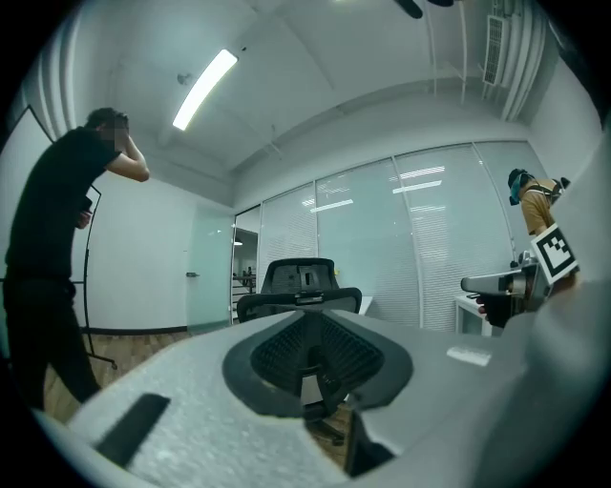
Let me know whether the spot at pixel (379,144) is farther from the camera than 400 centimetres.
A) No B) Yes
A)
Looking at this photo, what's the depth of the spot at pixel (260,255)?
A) 228 centimetres B) 432 centimetres C) 819 centimetres
A)
Quick one: the spot at pixel (326,200) or the spot at pixel (192,202), which is farther out from the camera?
A) the spot at pixel (326,200) B) the spot at pixel (192,202)
B)
Can you tell how far the spot at pixel (258,210) is from the camera?
A) 998 centimetres B) 263 centimetres C) 135 centimetres D) 512 centimetres
B)
What is the depth value of the spot at pixel (409,159)?
A) 134 centimetres B) 222 centimetres C) 614 centimetres D) 369 centimetres
A)
From the camera, how far is the spot at pixel (322,130)?
A) 91 centimetres B) 210 centimetres C) 138 centimetres
B)
Distance from the spot at pixel (409,159) to the spot at pixel (260,255)?
A) 91 centimetres B) 408 centimetres C) 248 centimetres D) 150 centimetres
C)
